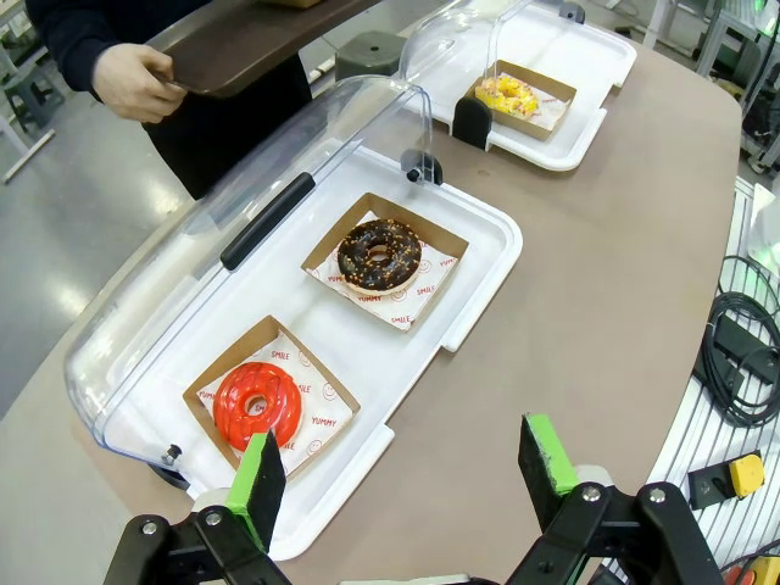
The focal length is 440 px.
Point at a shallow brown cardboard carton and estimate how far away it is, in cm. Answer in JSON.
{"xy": [432, 234], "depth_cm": 50.8}
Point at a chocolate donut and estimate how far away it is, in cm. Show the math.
Location: (385, 238)
Edge pixels: (338, 257), (421, 257)
Size in pixels = 421 - 338 = 83 px
Real size ≈ 9.1 cm
Depth = focal length * real size / size in pixels = 440 * 9.1 / 83 = 48.2 cm
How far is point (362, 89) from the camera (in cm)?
38.6
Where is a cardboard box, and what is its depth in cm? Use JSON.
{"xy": [558, 90], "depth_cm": 61.5}
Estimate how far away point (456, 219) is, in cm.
52.5
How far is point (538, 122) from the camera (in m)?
0.603
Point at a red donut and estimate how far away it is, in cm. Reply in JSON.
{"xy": [252, 380], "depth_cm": 42.2}
